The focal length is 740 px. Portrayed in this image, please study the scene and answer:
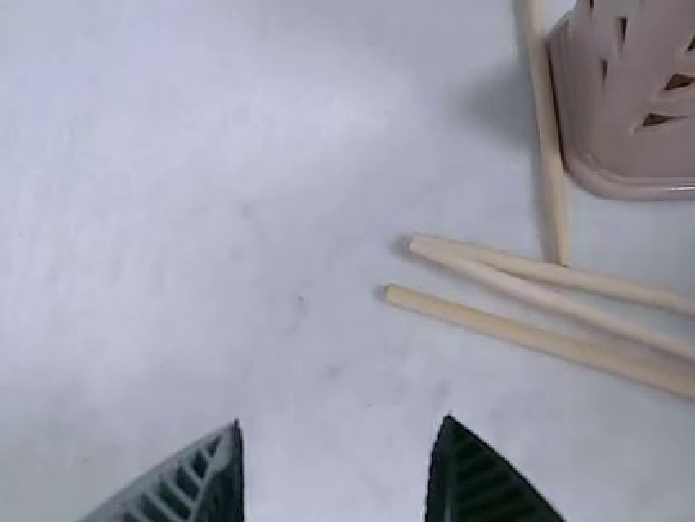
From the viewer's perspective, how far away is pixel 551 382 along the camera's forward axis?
0.193 metres

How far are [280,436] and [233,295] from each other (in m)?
0.039

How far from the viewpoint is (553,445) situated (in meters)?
0.188

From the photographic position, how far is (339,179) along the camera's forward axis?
206mm

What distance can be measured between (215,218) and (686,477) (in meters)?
0.134

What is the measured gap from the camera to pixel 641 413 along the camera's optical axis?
0.192 m

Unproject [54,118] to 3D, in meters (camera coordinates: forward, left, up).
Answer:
(0.207, 0.083, 0.041)

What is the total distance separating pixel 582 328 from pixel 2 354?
15.0 centimetres

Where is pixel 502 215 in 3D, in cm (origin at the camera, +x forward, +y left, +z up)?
(20.6, -4.1, 1.2)

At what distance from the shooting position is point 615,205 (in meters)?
0.209

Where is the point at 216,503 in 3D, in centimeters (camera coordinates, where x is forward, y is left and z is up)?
(11.3, 2.0, -3.8)

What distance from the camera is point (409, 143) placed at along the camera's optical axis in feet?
0.692

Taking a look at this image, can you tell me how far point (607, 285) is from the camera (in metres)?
0.199

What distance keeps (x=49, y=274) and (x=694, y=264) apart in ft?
0.556

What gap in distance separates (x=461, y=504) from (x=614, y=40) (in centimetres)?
12.3

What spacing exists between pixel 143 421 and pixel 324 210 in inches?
2.90

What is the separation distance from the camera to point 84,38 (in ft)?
0.707

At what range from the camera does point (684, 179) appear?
20.6cm
